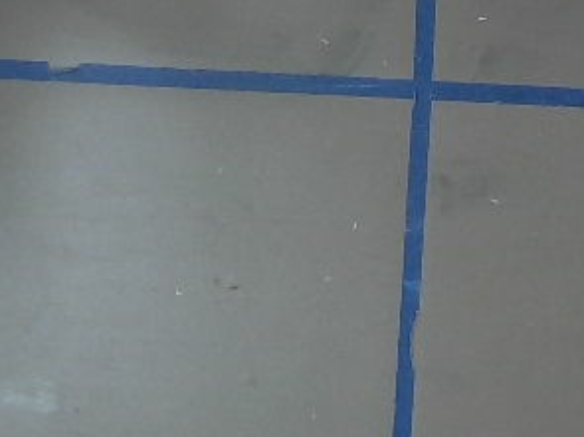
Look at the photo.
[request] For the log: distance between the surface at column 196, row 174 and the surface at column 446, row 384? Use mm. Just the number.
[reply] 172
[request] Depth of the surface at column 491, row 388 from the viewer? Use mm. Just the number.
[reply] 488
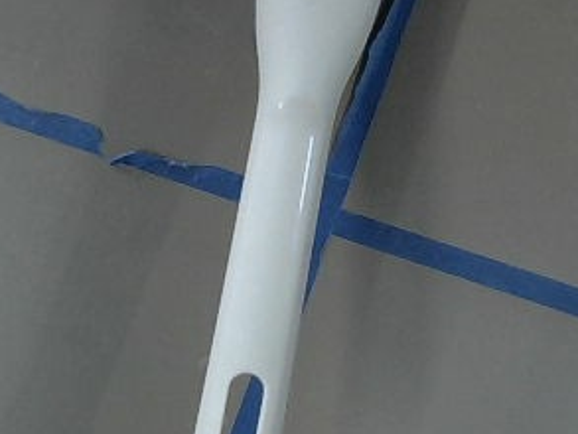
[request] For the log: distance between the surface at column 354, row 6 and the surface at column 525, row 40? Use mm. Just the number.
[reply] 86
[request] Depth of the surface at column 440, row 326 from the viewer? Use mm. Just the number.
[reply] 336
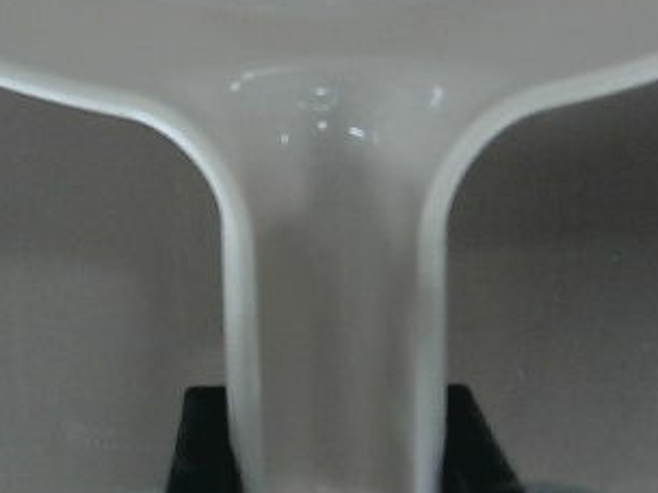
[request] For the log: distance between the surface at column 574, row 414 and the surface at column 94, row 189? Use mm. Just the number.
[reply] 118
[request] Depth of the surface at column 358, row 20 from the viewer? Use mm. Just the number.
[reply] 183
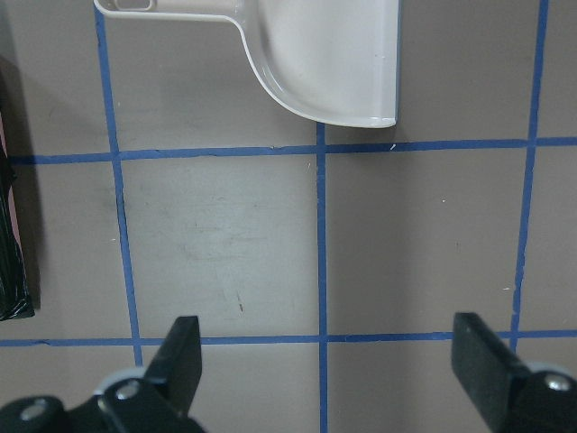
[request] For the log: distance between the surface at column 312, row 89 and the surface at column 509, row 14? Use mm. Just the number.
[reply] 225
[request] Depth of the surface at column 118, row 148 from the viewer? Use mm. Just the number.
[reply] 490
